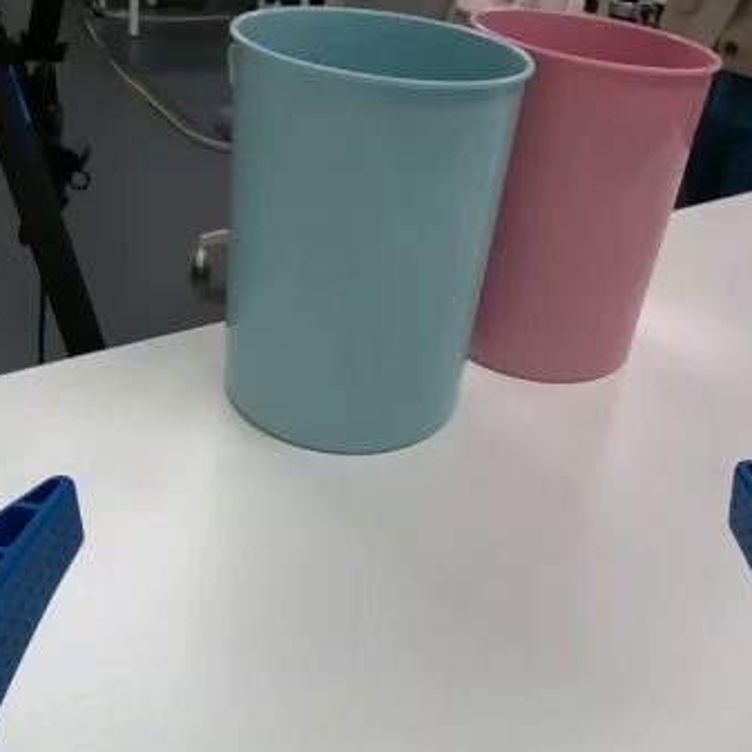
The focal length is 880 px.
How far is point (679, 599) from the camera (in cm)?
40.2
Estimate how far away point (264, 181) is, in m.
0.397
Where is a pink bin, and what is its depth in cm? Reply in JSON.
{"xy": [601, 146], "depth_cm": 47.7}
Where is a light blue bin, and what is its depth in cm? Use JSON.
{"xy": [367, 190], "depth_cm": 38.3}
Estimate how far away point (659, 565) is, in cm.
41.9
